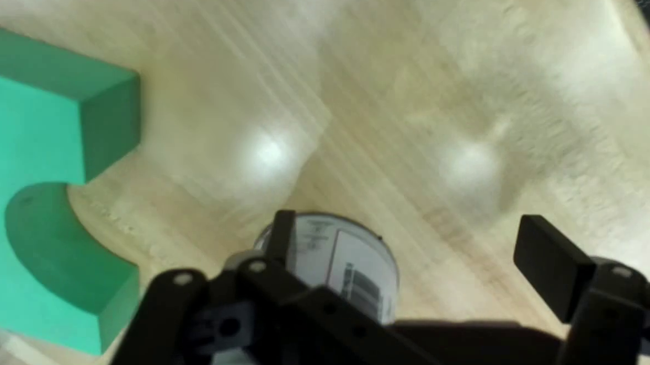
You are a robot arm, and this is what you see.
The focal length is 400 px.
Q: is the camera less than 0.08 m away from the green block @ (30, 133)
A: No
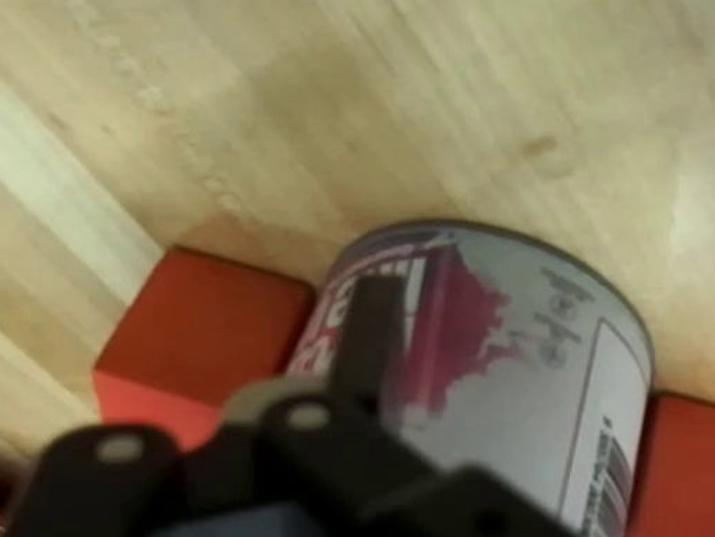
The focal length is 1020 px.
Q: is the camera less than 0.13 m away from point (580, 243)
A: No
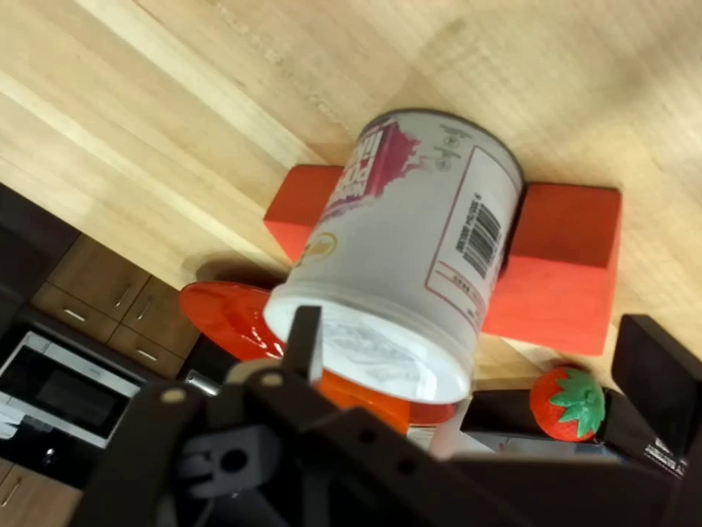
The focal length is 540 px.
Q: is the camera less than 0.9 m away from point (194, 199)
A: Yes
